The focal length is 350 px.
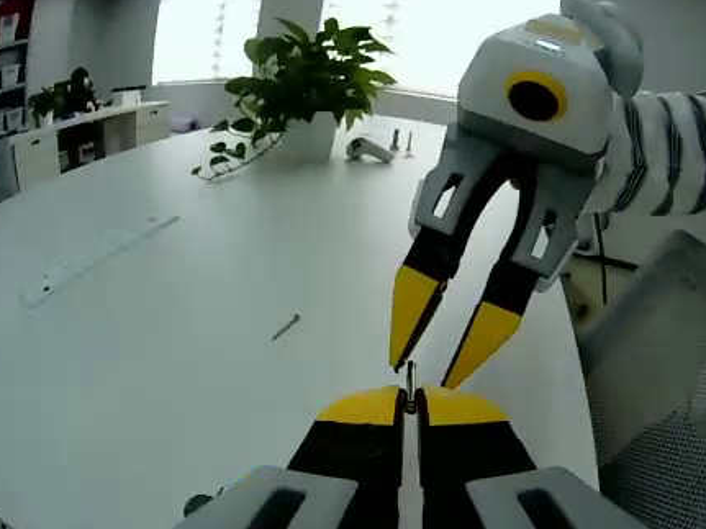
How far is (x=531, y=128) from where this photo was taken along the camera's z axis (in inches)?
5.20

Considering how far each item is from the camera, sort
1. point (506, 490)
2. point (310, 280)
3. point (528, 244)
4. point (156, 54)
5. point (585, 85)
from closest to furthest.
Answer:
point (506, 490), point (585, 85), point (528, 244), point (310, 280), point (156, 54)

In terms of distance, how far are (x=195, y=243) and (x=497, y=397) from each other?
0.40 meters

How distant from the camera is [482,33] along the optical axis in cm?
182.2

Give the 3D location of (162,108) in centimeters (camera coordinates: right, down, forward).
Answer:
(-174.4, -130.9, 253.0)

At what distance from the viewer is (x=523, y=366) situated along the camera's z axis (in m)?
0.28

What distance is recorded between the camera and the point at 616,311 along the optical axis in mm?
270

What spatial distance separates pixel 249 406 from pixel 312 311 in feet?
0.41

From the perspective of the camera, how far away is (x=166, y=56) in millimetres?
2890

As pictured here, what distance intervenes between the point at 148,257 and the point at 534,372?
458 mm

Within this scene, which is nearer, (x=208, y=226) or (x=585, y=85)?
(x=585, y=85)

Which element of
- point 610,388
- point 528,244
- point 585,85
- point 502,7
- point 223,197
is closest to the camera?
point 585,85

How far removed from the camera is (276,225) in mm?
504

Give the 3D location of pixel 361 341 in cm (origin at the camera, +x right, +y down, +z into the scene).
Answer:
(0.6, 6.9, 30.7)

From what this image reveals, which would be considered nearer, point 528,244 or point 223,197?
point 528,244

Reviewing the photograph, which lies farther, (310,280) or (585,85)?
(310,280)

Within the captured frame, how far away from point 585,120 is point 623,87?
3.1cm

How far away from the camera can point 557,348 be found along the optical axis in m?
0.30

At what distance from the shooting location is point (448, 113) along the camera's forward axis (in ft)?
6.87

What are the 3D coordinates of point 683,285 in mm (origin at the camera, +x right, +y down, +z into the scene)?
(291, 27, 204)

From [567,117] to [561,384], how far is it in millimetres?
242

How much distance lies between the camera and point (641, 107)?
0.18 meters

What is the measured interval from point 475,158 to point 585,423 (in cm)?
23.0
